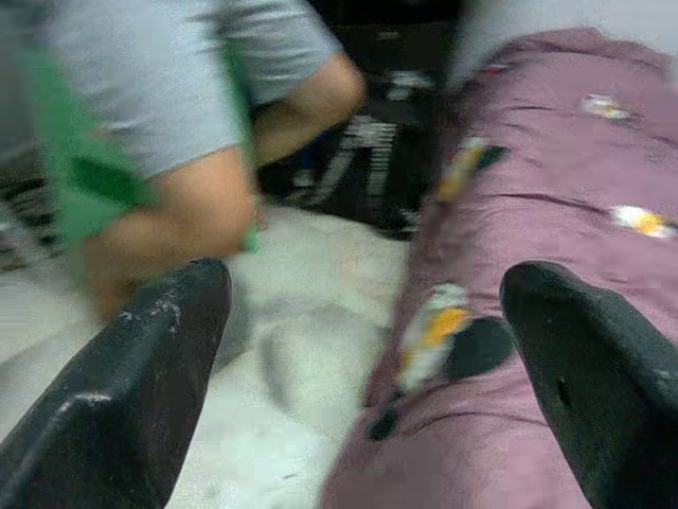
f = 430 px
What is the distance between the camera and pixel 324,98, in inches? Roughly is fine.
Approximately 35 in

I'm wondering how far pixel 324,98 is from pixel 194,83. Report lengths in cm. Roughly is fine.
Approximately 38 cm

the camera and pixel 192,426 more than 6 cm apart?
Yes

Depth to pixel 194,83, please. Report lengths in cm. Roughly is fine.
Approximately 55 cm

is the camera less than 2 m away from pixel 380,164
Yes

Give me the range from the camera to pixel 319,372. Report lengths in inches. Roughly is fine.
Approximately 35 in

